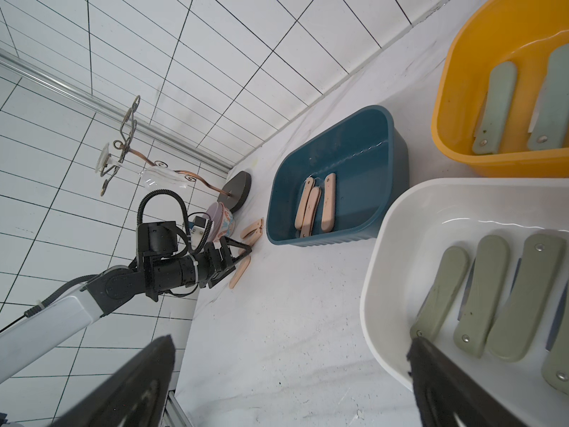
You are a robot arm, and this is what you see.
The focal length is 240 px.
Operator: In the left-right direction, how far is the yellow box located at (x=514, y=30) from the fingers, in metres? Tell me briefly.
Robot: Should be 0.220 m to the right.
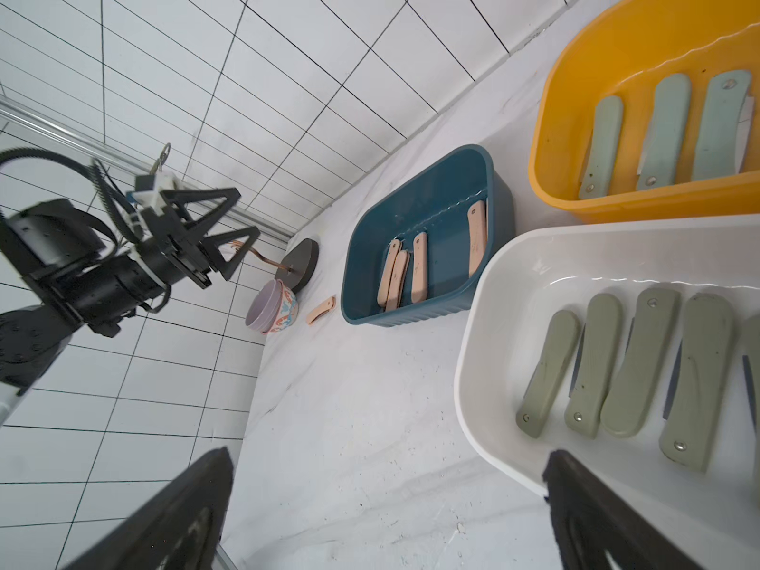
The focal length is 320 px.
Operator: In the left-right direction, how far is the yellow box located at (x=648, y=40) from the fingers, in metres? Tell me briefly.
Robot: Should be 0.209 m to the right.
